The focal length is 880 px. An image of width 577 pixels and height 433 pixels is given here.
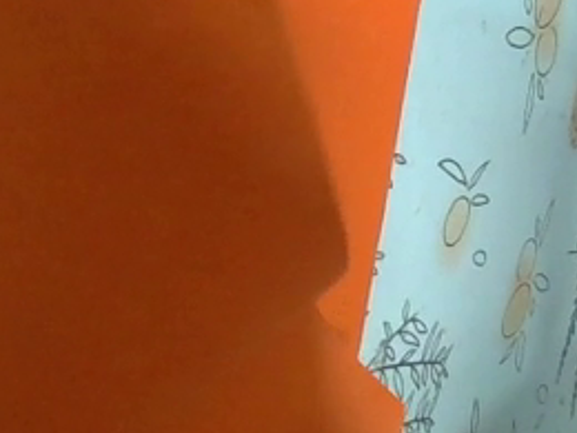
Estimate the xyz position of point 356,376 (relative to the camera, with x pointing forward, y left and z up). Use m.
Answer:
(0.097, -0.008, -0.018)

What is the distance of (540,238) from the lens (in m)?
0.168

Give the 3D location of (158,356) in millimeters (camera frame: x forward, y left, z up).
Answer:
(72, 10, -11)

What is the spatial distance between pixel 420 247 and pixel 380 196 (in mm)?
27

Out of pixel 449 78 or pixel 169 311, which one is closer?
pixel 169 311

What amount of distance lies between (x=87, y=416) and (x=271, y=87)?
0.030 metres

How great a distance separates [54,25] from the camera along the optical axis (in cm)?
5.7

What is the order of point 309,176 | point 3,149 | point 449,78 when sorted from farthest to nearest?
point 449,78 → point 309,176 → point 3,149

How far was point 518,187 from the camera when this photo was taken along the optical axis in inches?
5.96

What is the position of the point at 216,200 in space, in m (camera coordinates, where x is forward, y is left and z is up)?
(0.072, 0.006, 0.001)

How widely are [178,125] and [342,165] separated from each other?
2.7 cm

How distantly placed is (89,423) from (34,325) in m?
0.011

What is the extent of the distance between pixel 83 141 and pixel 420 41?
0.192 feet

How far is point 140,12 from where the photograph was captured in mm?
62

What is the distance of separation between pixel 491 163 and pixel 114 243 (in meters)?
0.087

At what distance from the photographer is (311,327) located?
0.087 metres

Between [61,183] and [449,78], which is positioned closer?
[61,183]

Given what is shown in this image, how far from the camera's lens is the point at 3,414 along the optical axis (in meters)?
0.063

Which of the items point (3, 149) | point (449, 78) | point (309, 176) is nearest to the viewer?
point (3, 149)

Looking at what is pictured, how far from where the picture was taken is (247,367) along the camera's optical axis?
0.081m

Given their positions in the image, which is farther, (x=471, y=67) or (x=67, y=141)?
(x=471, y=67)

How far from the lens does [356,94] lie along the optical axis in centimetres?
8.8

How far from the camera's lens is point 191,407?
0.077 meters
